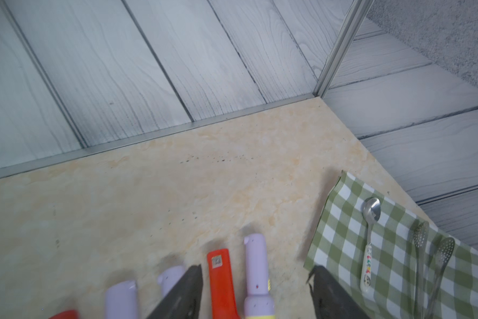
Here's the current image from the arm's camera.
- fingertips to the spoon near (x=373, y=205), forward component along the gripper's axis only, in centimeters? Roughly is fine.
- Approx. 24 cm.
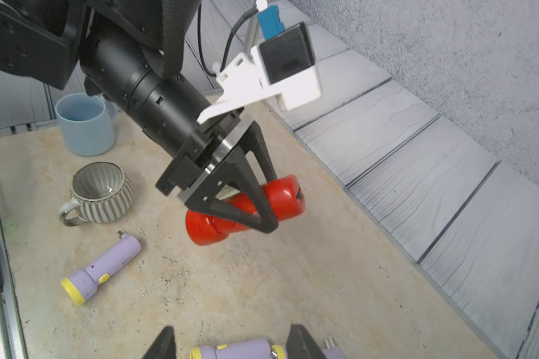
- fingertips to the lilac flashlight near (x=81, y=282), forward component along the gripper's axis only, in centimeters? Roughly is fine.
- Approx. 20 cm.
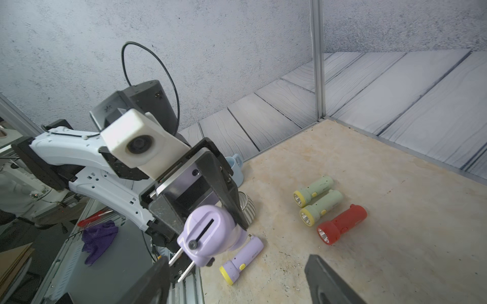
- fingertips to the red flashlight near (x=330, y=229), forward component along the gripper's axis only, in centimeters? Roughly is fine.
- Approx. 22 cm.
